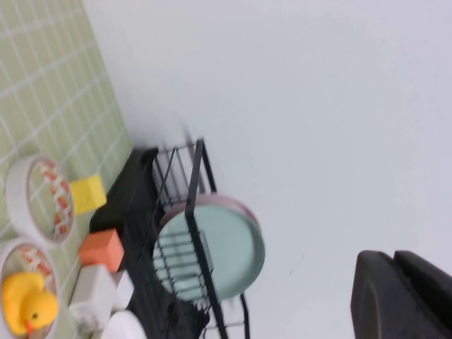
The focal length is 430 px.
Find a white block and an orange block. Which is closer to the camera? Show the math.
White block: at (92, 303), depth ~ 44.2 cm
Orange block: at (101, 247), depth ~ 48.7 cm
Depths: 44.2 < 48.7
Closer: white block
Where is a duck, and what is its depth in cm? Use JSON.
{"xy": [30, 306], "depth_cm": 33.1}
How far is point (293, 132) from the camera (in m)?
0.771
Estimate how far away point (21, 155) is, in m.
0.414
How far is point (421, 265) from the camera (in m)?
0.100
